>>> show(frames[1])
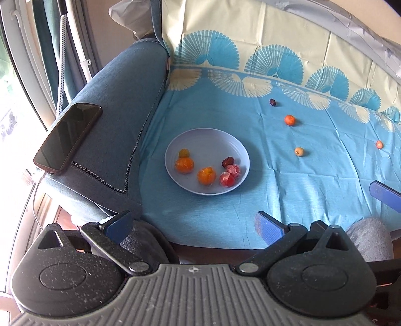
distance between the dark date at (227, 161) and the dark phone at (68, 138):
13.3 inches
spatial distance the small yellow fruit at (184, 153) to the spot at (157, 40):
20.8 inches
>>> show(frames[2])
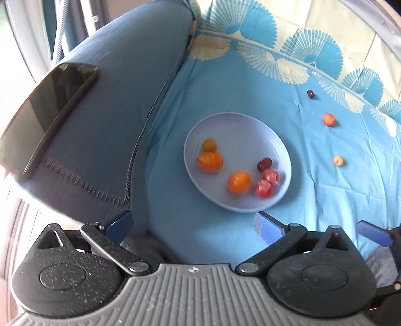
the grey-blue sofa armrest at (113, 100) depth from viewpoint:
8.4 inches
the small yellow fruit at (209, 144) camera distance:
12.7 inches
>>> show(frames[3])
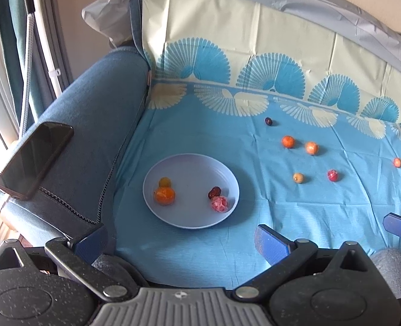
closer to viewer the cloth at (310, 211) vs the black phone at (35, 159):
The black phone
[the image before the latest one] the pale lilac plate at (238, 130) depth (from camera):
14.0 inches
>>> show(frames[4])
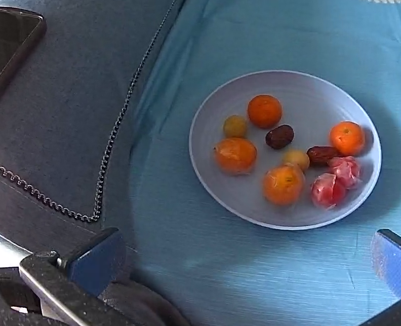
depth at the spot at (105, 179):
13.1 inches
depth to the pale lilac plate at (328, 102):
16.0 inches
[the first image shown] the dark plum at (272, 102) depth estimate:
23.3 inches
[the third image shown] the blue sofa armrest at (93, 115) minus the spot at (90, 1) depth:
-11.6 inches
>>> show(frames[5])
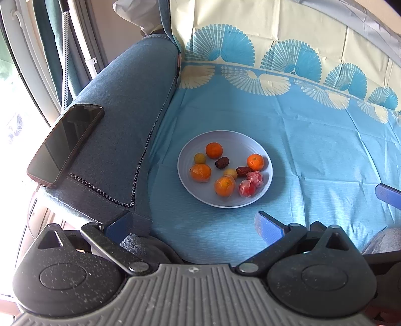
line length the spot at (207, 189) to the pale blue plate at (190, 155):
3.4 inches
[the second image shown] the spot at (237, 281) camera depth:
2.1 inches
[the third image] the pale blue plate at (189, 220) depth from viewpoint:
16.4 inches
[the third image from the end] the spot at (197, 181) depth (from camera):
19.3 inches
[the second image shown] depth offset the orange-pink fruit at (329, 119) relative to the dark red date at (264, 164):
3.5 inches
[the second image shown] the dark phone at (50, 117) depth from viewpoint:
5.9 inches
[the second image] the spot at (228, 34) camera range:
19.5 inches
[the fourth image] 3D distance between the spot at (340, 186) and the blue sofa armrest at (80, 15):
11.6 inches
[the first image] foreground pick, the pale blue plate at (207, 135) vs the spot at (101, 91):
The spot at (101, 91)
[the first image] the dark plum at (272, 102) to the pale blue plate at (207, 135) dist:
11.9 inches
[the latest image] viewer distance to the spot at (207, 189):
14.2 inches
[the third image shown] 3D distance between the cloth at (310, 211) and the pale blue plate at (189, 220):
10.7 inches
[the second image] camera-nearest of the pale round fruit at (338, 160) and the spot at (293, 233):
The spot at (293, 233)
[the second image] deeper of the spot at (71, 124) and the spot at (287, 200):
The spot at (287, 200)
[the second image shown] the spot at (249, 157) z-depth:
13.1 inches
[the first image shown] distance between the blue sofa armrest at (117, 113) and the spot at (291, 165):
17.5 inches
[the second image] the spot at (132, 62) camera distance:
9.9 inches
